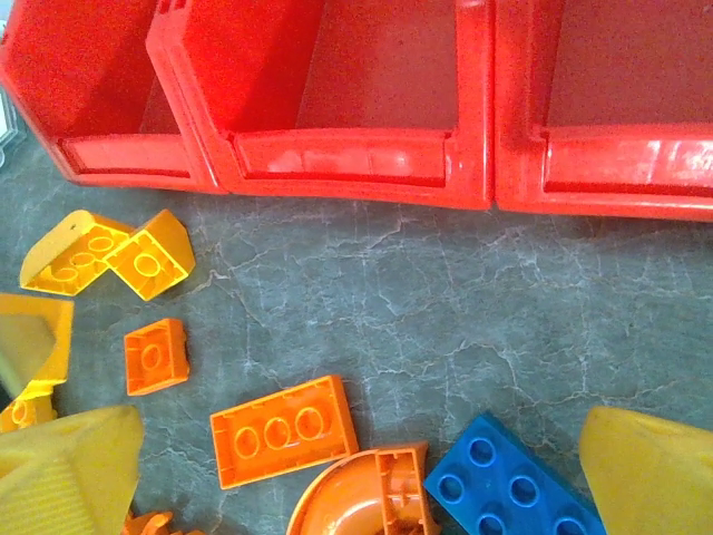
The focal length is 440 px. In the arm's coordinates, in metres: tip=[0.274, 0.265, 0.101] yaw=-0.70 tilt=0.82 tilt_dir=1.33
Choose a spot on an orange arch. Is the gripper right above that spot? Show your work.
Orange arch: pixel (351, 507)
Where the gripper would land: (456, 406)
Gap right in the picture ≈ -0.039 m
Gap up in the picture ≈ -0.036 m
Picture right, in the arm's axes = (cos(yaw), sin(yaw)) = (cos(-0.70), sin(-0.70)) = (0.765, -0.644)
Picture up, in the arm's axes = (-sin(yaw), cos(yaw)) = (0.644, 0.765)
Move = gap right × picture right + gap up × picture up = -0.039 × (0.765, -0.644) + (-0.036) × (0.644, 0.765) = (-0.053, -0.002) m
Goal = tip + move = (0.274, 0.265) + (-0.053, -0.002) = (0.221, 0.263) m
Distance to move = √((-0.053)² + (-0.002)²) = 0.053 m
Lined up (within 0.02 m)? 0.053 ≥ 0.02, so no
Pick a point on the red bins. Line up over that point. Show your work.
Red bins: pixel (347, 156)
Where the gripper would land: (456, 406)
Gap right in the picture ≈ -0.026 m
Gap up in the picture ≈ 0.092 m
Picture right, in the arm's axes = (cos(yaw), sin(yaw)) = (cos(-0.70), sin(-0.70)) = (0.765, -0.644)
Picture up, in the arm's axes = (-sin(yaw), cos(yaw)) = (0.644, 0.765)
Move = gap right × picture right + gap up × picture up = -0.026 × (0.765, -0.644) + 0.092 × (0.644, 0.765) = (0.039, 0.087) m
Goal = tip + move = (0.274, 0.265) + (0.039, 0.087) = (0.313, 0.352) m
Distance to move = √(0.039² + 0.087²) = 0.095 m
Lined up to begin with (within 0.02 m)? 0.095 ≥ 0.02, so no
